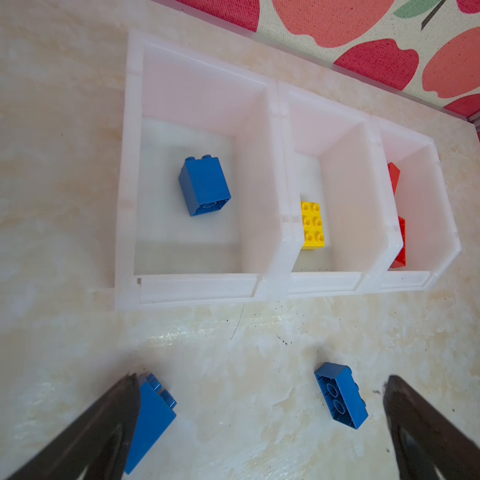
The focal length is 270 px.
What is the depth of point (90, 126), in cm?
23.6
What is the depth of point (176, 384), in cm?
21.8
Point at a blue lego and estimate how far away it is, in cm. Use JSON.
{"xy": [340, 391], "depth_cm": 26.0}
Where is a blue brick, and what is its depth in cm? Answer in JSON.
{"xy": [156, 412], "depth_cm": 18.0}
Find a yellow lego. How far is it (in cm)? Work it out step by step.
Location: (311, 209)
Edges: (312, 202), (313, 249)
Apparent size = √((313 − 312)² + (249 − 202)²) = 47 px
Actual size ≈ 4.9 cm
Distance from the camera = focal length × actual size ÷ apparent size = 270 × 4.9 ÷ 47 = 28.1 cm
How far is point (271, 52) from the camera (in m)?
0.37
